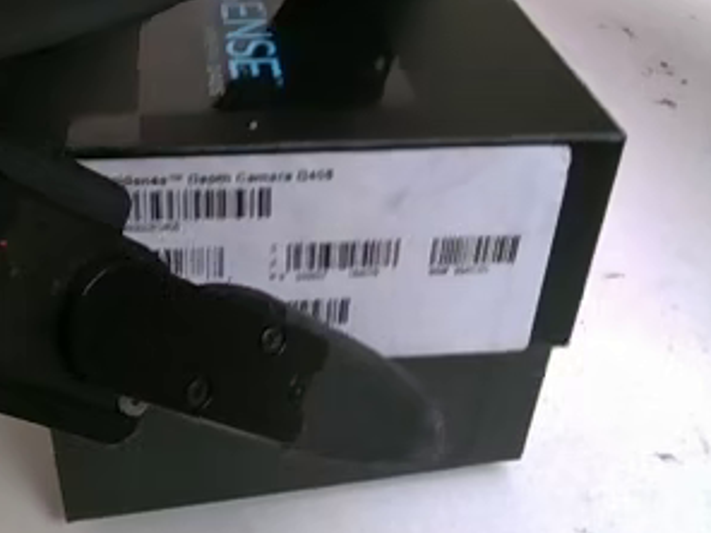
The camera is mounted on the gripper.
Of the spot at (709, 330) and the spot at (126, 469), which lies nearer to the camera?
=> It's the spot at (126, 469).
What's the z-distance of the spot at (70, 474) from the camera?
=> Depth: 6.4 in.
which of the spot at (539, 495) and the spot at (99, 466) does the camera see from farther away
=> The spot at (539, 495) is more distant.
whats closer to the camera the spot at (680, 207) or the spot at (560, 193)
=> Looks like the spot at (560, 193).
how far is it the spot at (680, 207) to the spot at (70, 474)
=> About 6.6 in apart.
